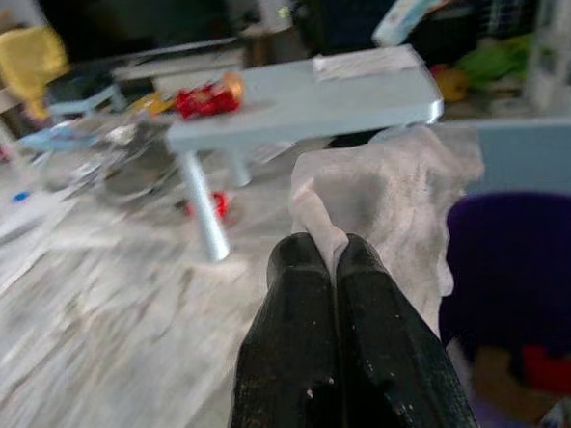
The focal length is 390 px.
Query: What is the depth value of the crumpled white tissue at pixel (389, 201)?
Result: 0.120 meters.
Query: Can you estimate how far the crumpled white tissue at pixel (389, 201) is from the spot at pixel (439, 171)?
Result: 0.022 meters.
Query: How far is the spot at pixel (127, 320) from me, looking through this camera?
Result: 1.139 meters.
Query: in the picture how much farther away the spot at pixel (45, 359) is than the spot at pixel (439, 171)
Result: 0.950 meters.
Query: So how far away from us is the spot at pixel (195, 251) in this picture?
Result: 1.330 meters.
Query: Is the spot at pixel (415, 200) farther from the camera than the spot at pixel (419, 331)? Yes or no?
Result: Yes.
